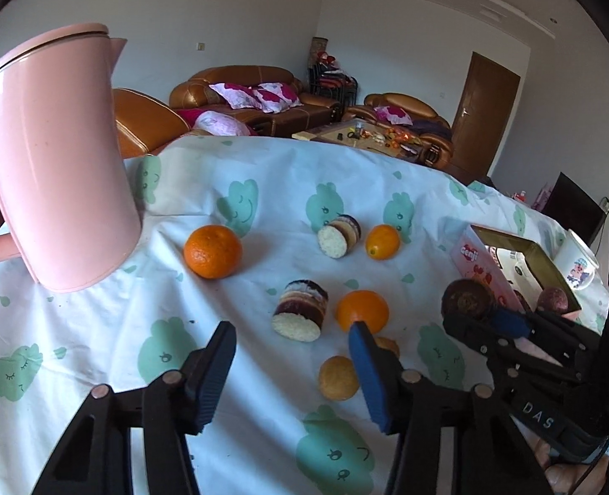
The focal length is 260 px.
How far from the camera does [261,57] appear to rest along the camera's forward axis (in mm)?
2673

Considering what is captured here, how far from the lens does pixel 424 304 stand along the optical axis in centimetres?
21.5

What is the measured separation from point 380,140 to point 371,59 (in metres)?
2.72

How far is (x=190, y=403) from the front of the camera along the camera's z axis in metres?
0.06

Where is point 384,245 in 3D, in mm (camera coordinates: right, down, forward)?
(77, -2, 240)

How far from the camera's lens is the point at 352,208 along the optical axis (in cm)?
29.0

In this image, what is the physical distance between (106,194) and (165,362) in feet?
0.47

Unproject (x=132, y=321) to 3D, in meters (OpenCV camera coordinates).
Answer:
(-0.124, 0.052, 0.149)

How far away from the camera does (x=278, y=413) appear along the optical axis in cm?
12.6

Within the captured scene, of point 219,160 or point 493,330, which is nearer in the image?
point 493,330

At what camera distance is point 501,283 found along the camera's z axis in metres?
0.20

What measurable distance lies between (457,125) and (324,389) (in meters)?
4.62

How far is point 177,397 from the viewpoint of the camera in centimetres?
6.4

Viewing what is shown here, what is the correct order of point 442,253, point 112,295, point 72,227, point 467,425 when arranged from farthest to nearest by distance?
point 442,253 → point 112,295 → point 72,227 → point 467,425

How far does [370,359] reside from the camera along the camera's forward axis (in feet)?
0.28

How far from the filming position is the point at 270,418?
12.3 cm

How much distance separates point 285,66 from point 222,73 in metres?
1.53

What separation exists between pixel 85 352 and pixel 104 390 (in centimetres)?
11.6

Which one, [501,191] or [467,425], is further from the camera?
[501,191]

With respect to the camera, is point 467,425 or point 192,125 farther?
point 192,125

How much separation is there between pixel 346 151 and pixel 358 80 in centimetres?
436.3

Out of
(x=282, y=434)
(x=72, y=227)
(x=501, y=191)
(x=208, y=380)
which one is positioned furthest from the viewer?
(x=501, y=191)

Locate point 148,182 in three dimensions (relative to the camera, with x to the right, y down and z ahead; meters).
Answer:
(-0.172, -0.075, 0.243)
